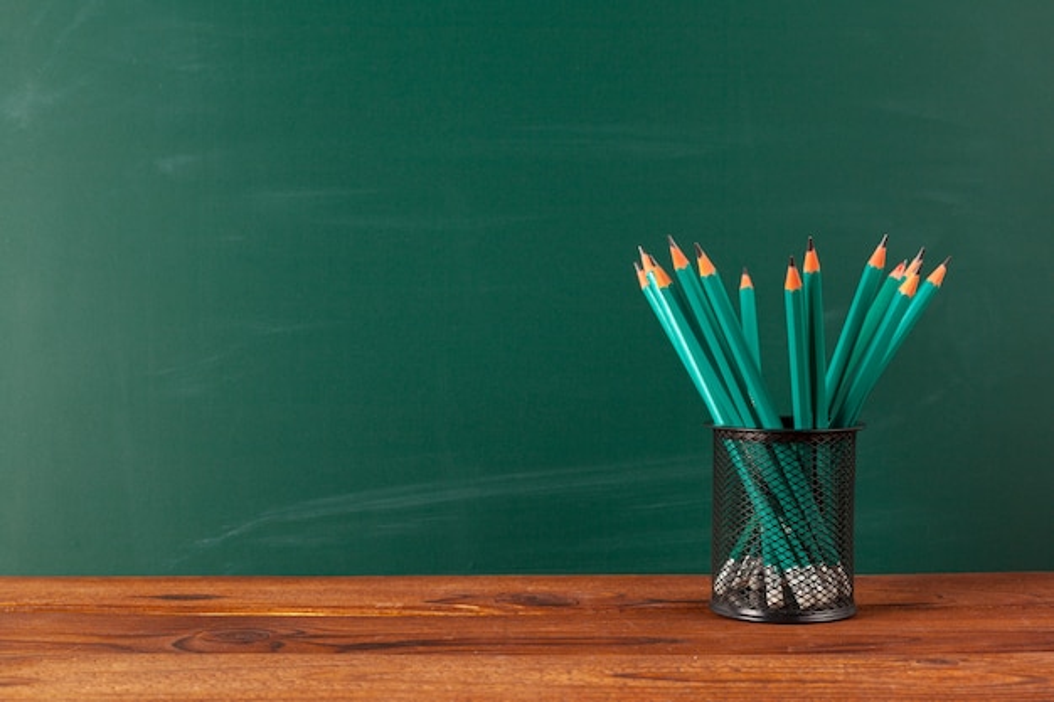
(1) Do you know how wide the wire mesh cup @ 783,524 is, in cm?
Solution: 7.3 cm
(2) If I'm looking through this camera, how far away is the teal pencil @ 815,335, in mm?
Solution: 915 mm
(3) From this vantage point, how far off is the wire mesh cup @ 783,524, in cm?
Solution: 91.0 cm
